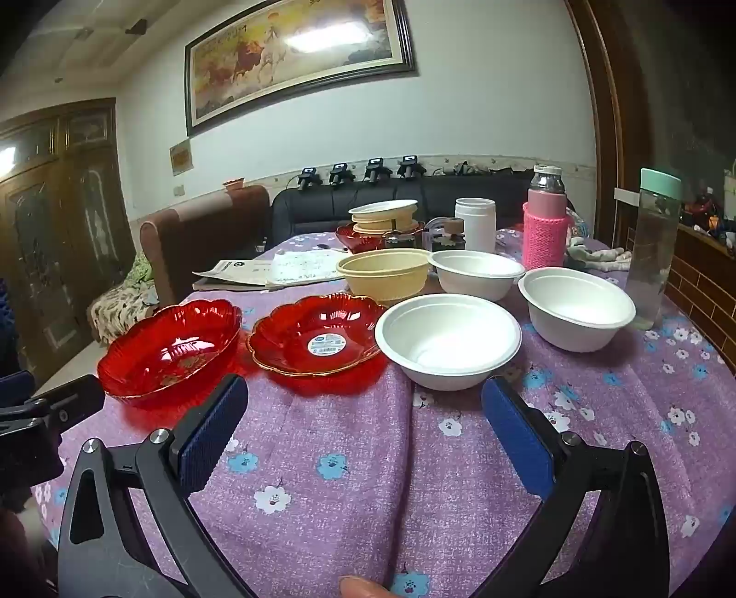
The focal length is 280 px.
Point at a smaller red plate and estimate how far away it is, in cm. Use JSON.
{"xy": [318, 338], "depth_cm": 33.0}
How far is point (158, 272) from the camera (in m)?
1.16
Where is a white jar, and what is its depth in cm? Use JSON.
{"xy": [476, 223], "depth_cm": 49.7}
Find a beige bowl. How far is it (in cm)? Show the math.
Location: (384, 274)
Endpoints: (345, 278), (426, 276)
Size in pixels = √((426 − 345)² + (278 − 276)²) = 81 px
Actual size ≈ 10.9 cm
Depth = focal length × actual size ÷ size in pixels = 280 × 10.9 ÷ 81 = 37.7 cm
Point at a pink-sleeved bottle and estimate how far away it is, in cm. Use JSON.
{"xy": [545, 226], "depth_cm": 36.4}
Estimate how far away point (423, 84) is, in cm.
135.3
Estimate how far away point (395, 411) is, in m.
0.20
